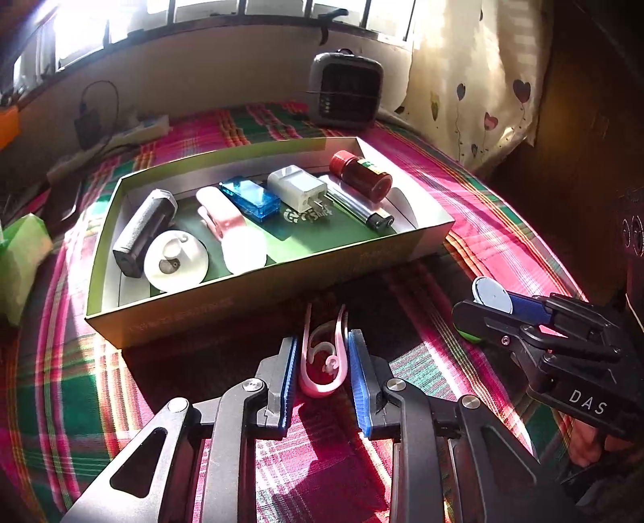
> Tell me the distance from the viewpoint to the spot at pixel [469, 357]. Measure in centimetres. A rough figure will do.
Somewhere near 13cm.
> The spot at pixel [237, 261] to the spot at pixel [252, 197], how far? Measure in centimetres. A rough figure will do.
The distance is about 6cm.
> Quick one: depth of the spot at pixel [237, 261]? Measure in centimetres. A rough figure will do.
Estimated at 14cm.
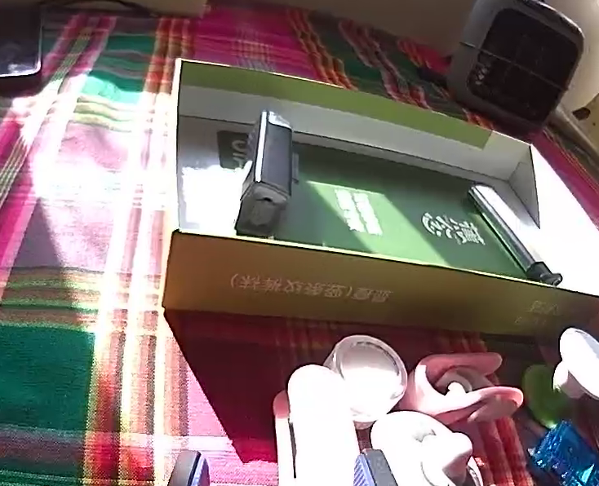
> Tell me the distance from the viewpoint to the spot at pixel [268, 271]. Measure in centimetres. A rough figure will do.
Somewhere near 16cm.
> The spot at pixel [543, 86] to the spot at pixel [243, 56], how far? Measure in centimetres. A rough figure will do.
The distance is about 29cm.
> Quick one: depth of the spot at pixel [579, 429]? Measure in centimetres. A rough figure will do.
Estimated at 19cm.
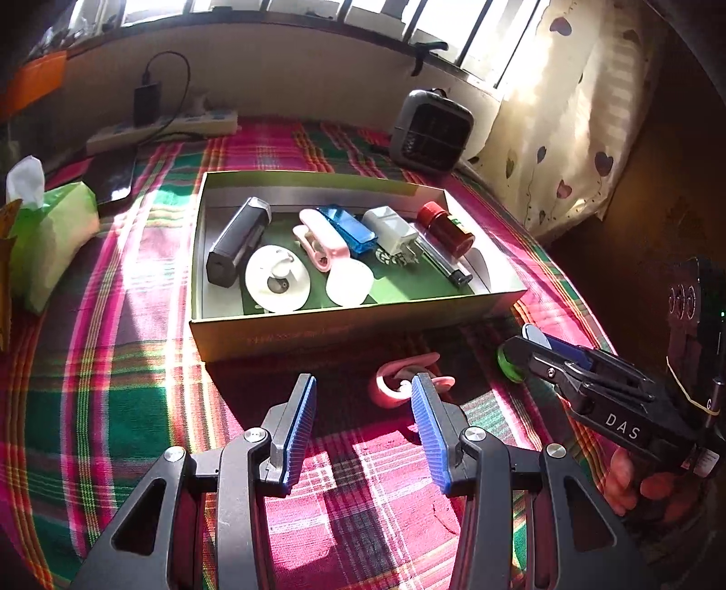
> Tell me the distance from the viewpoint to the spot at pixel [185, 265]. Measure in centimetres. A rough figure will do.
Somewhere near 16cm.
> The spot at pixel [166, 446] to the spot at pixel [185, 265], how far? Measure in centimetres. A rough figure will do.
The distance is about 12cm.
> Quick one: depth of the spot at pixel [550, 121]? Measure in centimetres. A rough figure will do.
Estimated at 41cm.
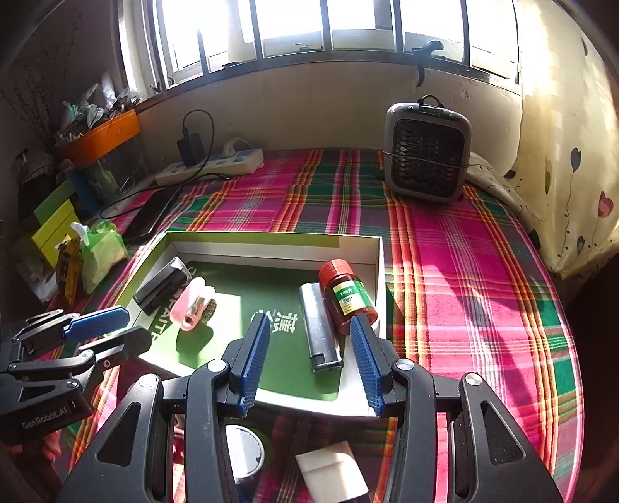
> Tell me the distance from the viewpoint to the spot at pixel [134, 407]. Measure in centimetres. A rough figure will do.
Somewhere near 5cm.
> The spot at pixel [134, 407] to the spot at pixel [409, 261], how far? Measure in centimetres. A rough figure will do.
The distance is about 24cm.
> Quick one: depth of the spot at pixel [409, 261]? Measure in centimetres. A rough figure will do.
Estimated at 23cm.
